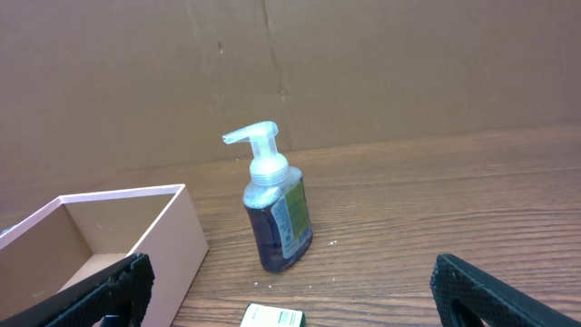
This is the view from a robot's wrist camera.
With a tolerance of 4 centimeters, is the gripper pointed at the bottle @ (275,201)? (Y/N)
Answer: N
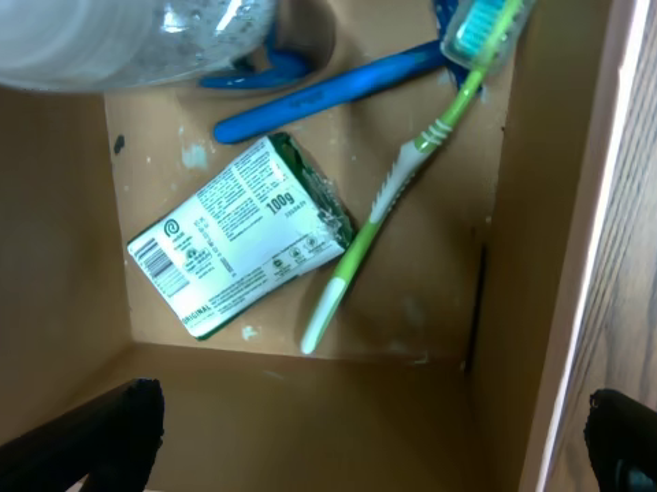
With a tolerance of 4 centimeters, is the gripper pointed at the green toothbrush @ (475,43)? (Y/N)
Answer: N
